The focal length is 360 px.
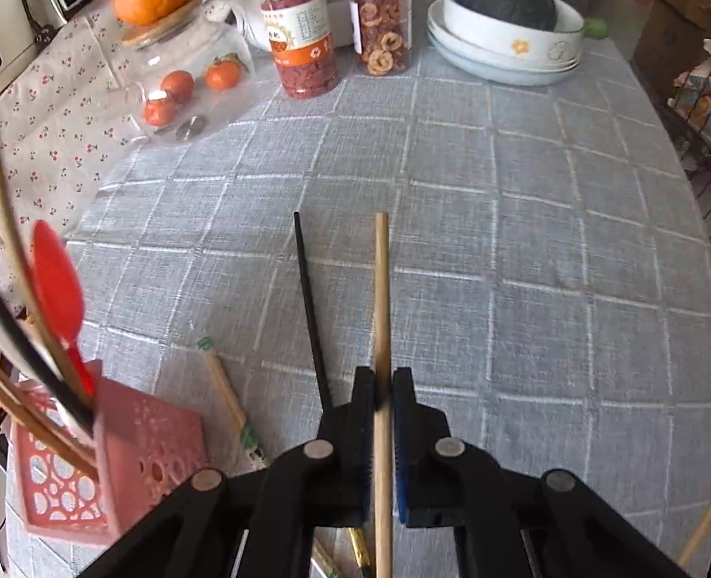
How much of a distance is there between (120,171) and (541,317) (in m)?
0.41

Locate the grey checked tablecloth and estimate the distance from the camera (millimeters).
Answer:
(545, 283), 212 millimeters

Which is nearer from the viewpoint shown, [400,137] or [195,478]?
[195,478]

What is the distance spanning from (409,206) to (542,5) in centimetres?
24.0

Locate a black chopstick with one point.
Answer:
[309, 306]

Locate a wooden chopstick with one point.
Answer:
[381, 295]

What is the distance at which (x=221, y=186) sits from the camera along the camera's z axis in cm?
27.5

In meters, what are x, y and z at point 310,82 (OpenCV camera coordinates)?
(-0.045, -0.194, 0.297)

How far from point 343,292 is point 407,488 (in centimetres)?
16.2

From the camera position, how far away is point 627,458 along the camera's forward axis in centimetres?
15.6

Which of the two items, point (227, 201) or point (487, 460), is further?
point (227, 201)

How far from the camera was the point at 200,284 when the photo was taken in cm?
23.9

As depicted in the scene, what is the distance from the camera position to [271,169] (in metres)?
0.28

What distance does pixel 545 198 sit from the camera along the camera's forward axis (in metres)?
0.24

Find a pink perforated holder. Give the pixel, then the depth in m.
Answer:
[106, 476], 0.098 m

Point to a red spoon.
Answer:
(61, 295)

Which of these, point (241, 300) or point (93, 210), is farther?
point (93, 210)

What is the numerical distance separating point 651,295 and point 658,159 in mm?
163

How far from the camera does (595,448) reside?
16.4 centimetres

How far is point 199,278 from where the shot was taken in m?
0.24

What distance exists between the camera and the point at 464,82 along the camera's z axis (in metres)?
0.30

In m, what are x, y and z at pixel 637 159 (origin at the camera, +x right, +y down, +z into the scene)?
(0.262, -0.123, 0.245)
